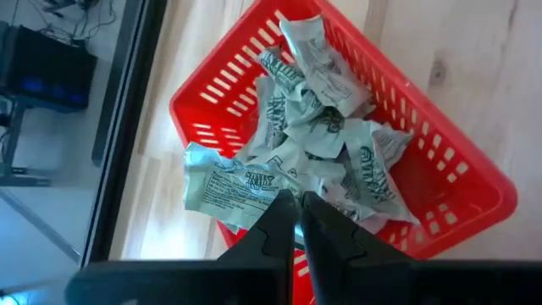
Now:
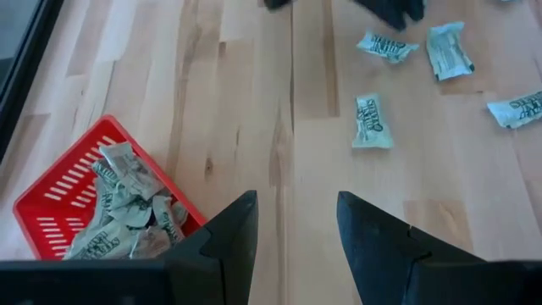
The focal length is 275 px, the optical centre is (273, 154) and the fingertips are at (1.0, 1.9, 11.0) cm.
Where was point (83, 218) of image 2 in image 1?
[239, 130]
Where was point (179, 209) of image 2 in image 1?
[388, 141]
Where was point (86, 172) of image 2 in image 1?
[248, 67]
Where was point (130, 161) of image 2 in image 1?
[319, 51]
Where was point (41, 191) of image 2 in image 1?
[197, 90]
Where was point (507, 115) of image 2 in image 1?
out of view
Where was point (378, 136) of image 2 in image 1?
out of view
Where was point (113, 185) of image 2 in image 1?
[290, 88]
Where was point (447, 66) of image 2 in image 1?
out of view
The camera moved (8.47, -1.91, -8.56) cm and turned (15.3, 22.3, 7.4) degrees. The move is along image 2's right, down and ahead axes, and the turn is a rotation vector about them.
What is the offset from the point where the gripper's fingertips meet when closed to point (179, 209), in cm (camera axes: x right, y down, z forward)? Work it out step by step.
Match in image 1: (388, 141)
Lens distortion: small
With the camera's turn undone = (388, 141) rotated by (-15.3, -22.3, -7.4) degrees = (278, 207)
Parallax in x = 278 - 179 = 99 px
Pixels from centre = 278 - 273 = 5 px
Depth = (focal length * move right - pixels from centre * move ahead) / parallax = (275 * 8.47 - 5 * (-8.56)) / 99 = (2329.25 - (-42.8)) / 99 = 2372.05 / 99 = 24.0 cm
Right of the camera = (x - centre x) * depth / focal length = (179 - 273) * 24.0 / 275 = -8.2 cm
Down from the camera = (y - centre y) * depth / focal length = (209 - 154) * 24.0 / 275 = 4.8 cm
Offset = (right, down, depth) - fingertips = (-8.2, 4.8, 24.0) - (1.0, 1.9, 11.0) = (-9.2, 2.9, 13.0) cm
Between the fingers? no
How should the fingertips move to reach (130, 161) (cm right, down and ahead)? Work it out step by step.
Match in image 1: (319, 51)
Lens distortion: small
With the camera's turn undone = (319, 51) rotated by (-15.3, -22.3, -7.4) degrees = (202, 130)
Parallax in x = 202 - 130 = 72 px
Pixels from centre = 202 - 273 = -71 px
Depth = (focal length * move right - pixels from centre * move ahead) / parallax = (275 * 8.47 - (-71) * (-8.56)) / 72 = (2329.25 - 607.76) / 72 = 1721.49 / 72 = 23.9 cm
Right of the camera = (x - centre x) * depth / focal length = (130 - 273) * 23.9 / 275 = -12.4 cm
Down from the camera = (y - centre y) * depth / focal length = (161 - 154) * 23.9 / 275 = 0.6 cm
Offset = (right, down, depth) - fingertips = (-12.4, 0.6, 23.9) - (1.0, 1.9, 11.0) = (-13.4, -1.3, 12.9) cm
Between the fingers? no
